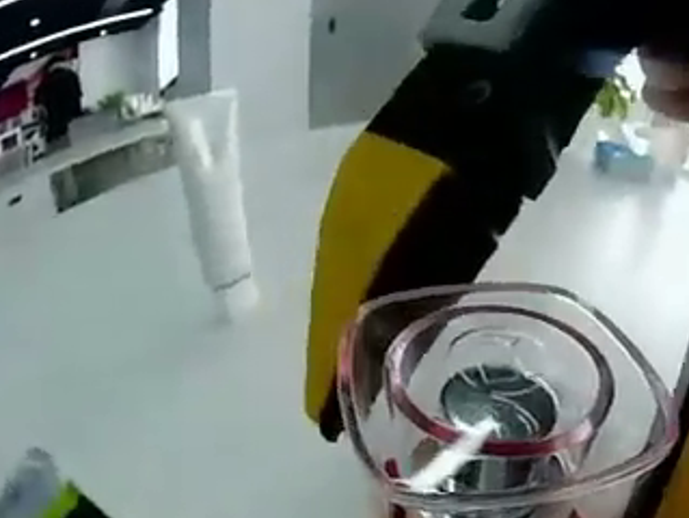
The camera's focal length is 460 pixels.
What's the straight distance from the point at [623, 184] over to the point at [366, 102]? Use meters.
Straight line: 2.697 m.
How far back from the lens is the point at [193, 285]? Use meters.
About 0.456 m.
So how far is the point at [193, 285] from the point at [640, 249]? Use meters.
Close to 0.503 m.
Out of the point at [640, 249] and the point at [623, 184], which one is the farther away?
That would be the point at [623, 184].
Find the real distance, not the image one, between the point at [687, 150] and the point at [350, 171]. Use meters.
About 1.053 m, straight-line.
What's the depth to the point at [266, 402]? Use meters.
I'd estimate 0.285 m.
